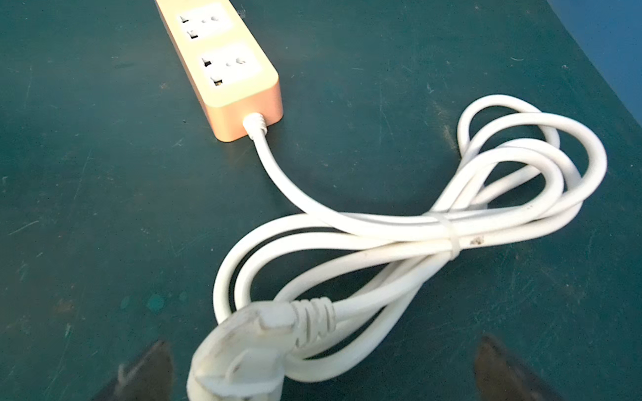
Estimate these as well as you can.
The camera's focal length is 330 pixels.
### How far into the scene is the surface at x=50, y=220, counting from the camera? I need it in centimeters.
Approx. 18.9 centimeters.

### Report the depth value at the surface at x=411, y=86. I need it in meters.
Approx. 0.260 meters.

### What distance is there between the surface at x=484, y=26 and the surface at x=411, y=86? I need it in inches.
Approx. 4.6 inches.

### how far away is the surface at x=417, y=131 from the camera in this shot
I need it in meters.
Approx. 0.236 meters.

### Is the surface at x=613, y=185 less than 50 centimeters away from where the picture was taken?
Yes.

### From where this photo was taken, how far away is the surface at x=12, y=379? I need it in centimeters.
Approx. 15.2 centimeters.

